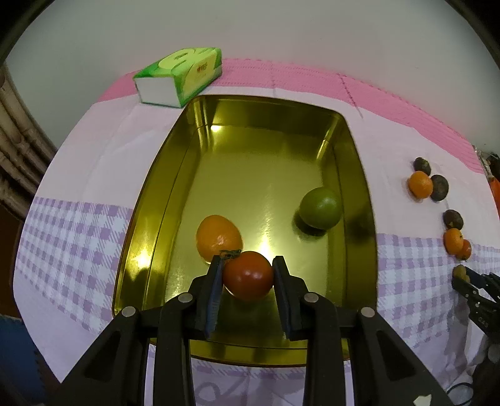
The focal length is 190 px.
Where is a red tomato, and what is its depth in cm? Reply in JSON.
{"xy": [248, 275], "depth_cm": 10.8}
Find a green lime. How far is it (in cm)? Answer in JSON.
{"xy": [320, 208], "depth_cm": 14.8}
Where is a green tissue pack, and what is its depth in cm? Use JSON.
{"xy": [180, 80], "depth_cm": 21.3}
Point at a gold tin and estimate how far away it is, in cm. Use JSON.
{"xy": [150, 200], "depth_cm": 14.1}
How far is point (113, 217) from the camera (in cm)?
16.8
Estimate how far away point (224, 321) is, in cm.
13.6
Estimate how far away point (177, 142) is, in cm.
17.2
